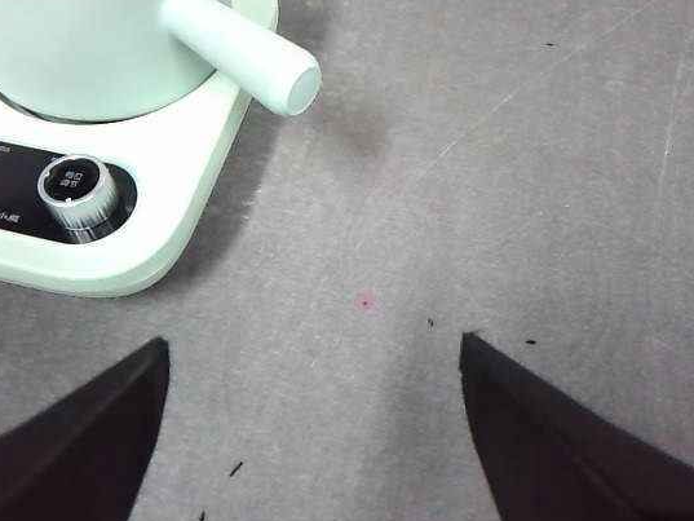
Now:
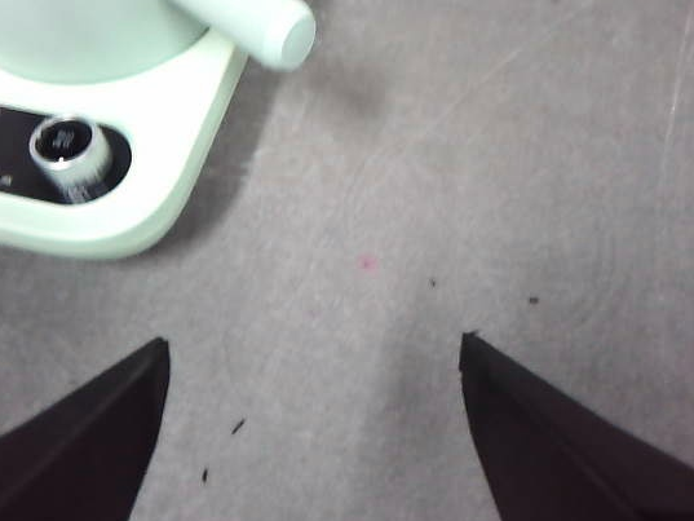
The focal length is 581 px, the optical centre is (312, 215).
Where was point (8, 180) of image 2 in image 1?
[15, 218]
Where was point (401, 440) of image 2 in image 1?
[399, 483]
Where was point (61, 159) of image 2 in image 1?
[68, 199]
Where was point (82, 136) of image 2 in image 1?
[90, 176]
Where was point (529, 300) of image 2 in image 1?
[526, 342]
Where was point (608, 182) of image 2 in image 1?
[603, 225]
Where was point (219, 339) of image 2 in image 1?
[218, 378]
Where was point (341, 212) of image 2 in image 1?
[341, 251]
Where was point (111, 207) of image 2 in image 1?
[116, 245]
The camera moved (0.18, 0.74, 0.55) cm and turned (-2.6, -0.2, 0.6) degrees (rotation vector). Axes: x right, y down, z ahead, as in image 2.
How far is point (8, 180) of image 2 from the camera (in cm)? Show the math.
In image 1: (15, 218)
Lens distortion: small
Without the rotation = (15, 218) rotated by (2.6, 0.2, -0.6) degrees = (17, 195)
Disparity in y = 195 - 180 = 15 px
Pixels from centre = 195 - 215 = -20 px
Depth = (focal length · move down - pixels from centre · move ahead) / disparity = (581 · 0.74 - (-20) · 0.55) / 15 = (429.94 - (-11)) / 15 = 440.94 / 15 = 29.4 cm
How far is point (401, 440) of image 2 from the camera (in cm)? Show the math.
In image 1: (399, 483)
Lens distortion: small
Without the rotation = (399, 483) rotated by (2.6, 0.2, -0.6) degrees = (402, 451)
Disparity in y = 451 - 440 = 11 px
Pixels from centre = 451 - 215 = 236 px
Depth = (focal length · move down - pixels from centre · move ahead) / disparity = (581 · 0.74 - 236 · 0.55) / 11 = (429.94 - 129.8) / 11 = 300.14 / 11 = 27.3 cm
